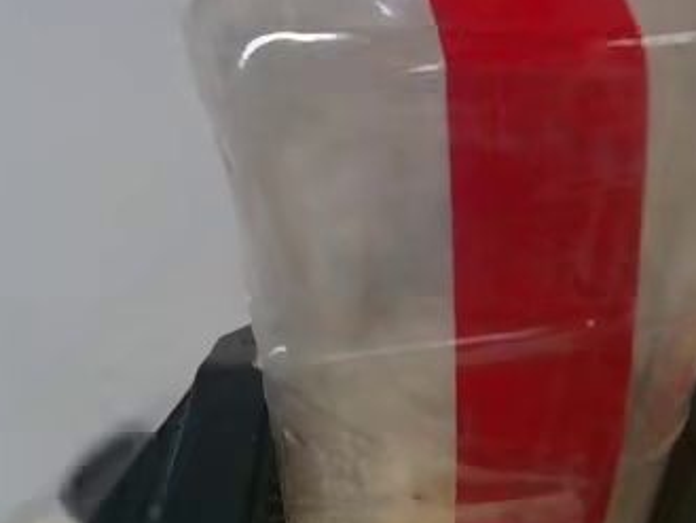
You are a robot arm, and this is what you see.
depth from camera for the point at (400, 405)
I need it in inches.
2.5 inches

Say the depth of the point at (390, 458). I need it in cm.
6.5 centimetres

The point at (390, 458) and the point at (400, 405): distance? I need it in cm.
0.5 centimetres

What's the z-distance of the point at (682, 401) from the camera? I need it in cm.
6.4 centimetres

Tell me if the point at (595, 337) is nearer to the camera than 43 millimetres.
no

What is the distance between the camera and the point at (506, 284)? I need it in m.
0.058 metres

